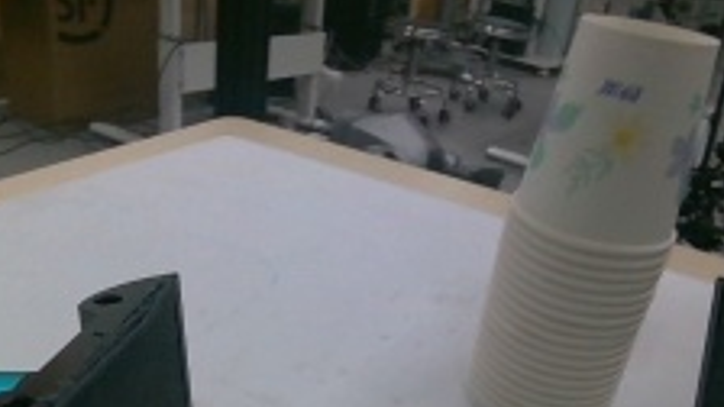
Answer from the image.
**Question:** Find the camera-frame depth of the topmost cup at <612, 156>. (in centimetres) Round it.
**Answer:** 27 centimetres, roughly.

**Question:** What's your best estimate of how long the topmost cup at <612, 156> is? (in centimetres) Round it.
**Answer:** Around 8 centimetres long.

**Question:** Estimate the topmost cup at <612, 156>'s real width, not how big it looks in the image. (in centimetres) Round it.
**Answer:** Somewhere near 6 centimetres.

